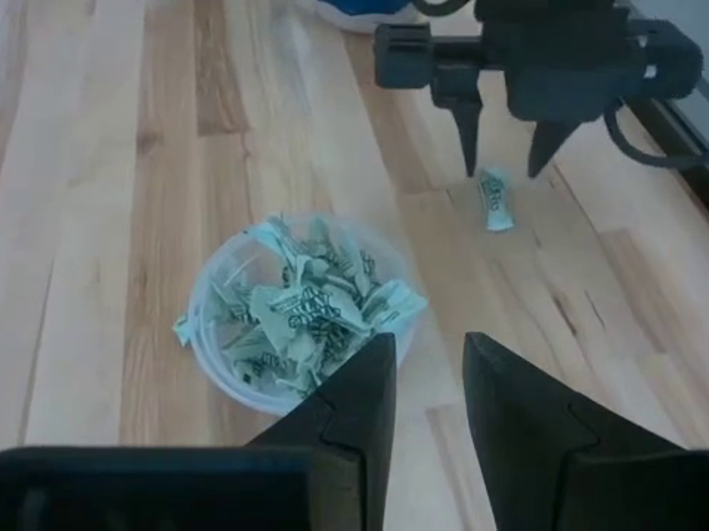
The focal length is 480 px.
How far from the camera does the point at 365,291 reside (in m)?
0.227

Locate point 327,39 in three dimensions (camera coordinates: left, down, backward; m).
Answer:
(0.025, -0.208, -0.442)

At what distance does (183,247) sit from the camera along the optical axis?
1.017 ft

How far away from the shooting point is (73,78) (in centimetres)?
40.1

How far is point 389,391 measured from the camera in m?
0.080

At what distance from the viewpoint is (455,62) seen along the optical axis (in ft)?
0.895

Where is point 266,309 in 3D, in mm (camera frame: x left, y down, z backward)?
(39, 20, -218)

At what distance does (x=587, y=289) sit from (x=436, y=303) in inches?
3.89

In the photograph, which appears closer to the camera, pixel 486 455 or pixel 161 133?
pixel 486 455

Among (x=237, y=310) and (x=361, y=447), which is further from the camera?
(x=237, y=310)

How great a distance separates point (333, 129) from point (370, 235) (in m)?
0.156

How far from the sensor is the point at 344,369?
84 mm

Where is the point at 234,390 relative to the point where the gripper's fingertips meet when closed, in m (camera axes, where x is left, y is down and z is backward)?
(0.068, 0.033, -0.096)

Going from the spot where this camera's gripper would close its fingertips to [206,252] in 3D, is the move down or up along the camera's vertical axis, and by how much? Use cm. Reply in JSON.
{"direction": "up", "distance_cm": 2.7}

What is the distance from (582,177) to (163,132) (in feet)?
1.041

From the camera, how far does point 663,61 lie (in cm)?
25.0

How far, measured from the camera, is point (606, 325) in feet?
0.927

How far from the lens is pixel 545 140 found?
0.311 m

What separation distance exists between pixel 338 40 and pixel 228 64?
0.103 meters

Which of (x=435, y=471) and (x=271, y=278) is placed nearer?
(x=435, y=471)

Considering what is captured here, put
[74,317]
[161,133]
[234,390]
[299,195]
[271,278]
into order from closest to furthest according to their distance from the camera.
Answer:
[234,390] < [271,278] < [74,317] < [299,195] < [161,133]

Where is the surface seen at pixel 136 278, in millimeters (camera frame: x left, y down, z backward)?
(131, 8, -297)

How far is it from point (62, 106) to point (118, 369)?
23.4cm

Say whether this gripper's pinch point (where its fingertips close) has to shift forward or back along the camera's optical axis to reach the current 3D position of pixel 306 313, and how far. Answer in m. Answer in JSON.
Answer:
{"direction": "forward", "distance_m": 0.106}

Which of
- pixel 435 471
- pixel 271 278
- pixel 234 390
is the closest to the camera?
pixel 234 390

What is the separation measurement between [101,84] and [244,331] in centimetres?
28.3

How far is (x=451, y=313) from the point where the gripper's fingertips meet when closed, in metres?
0.183
